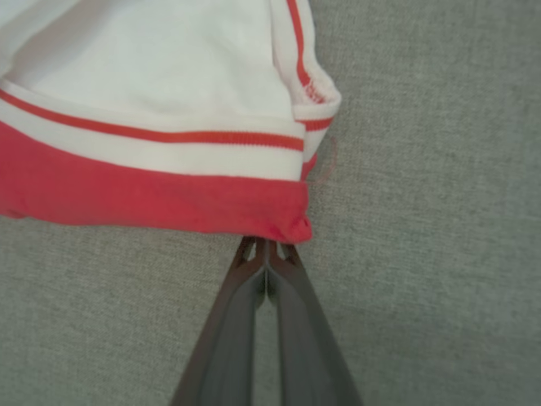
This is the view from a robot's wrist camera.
For the spot at (20, 117) and the spot at (3, 261), which is farther from the camera? Reply in plain English. -> My answer is the spot at (3, 261).
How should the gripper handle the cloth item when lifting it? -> Pinch the edge firmly and lift slowly.
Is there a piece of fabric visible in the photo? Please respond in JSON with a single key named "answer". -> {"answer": "yes"}
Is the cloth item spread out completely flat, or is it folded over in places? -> The cloth item is folded over in places.
Need depth of the white inner fabric at pixel (149, 67) from the camera. Reply in plain English. -> It's about 9.8 cm away.
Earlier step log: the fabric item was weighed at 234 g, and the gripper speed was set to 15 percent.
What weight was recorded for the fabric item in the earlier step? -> The recorded weight of the fabric item was 234 g.
